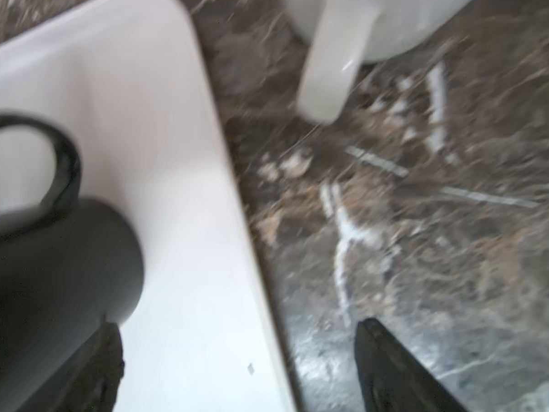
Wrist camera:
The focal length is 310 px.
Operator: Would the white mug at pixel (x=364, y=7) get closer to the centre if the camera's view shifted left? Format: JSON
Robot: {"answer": "no"}
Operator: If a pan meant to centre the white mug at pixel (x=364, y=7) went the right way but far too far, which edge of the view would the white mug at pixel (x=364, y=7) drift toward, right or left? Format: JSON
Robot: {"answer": "left"}
